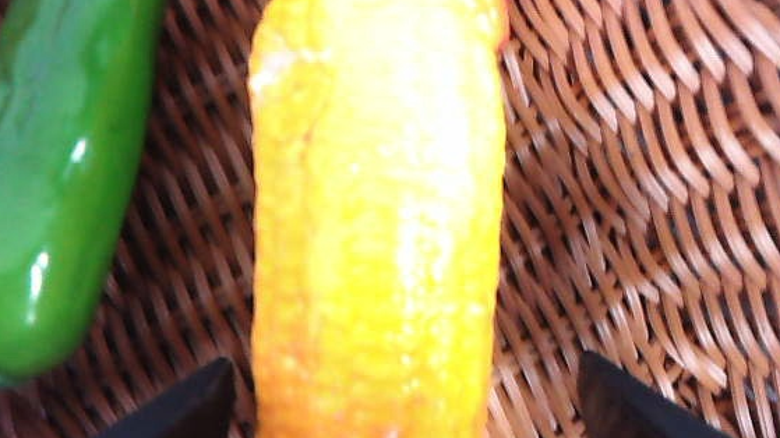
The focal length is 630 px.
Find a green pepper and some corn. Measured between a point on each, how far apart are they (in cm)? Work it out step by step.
Green pepper: at (48, 163), depth ≈ 11.8 cm
Corn: at (377, 262), depth ≈ 10.0 cm
Gap across the image ≈ 6.4 cm
Depth gap = 11.8 - 10.0 = 1.8 cm
Straight-line distance = √(gap across the image² + depth gap²) = √(6.4² + 1.8²) = 6.6 cm
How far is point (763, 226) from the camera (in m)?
0.126
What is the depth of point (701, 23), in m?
0.120
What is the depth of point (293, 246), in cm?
10.5
